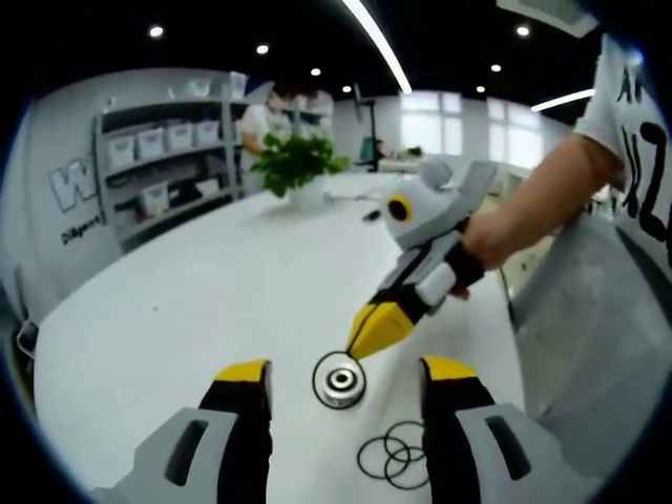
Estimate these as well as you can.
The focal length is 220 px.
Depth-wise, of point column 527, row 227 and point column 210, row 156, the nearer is point column 527, row 227.
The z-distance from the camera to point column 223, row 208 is 104 cm.
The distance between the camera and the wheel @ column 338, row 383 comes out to 19 cm.
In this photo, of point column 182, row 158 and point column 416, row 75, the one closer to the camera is point column 182, row 158.
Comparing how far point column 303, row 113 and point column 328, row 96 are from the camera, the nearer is point column 303, row 113.
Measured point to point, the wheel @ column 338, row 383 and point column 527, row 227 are 25 cm apart.
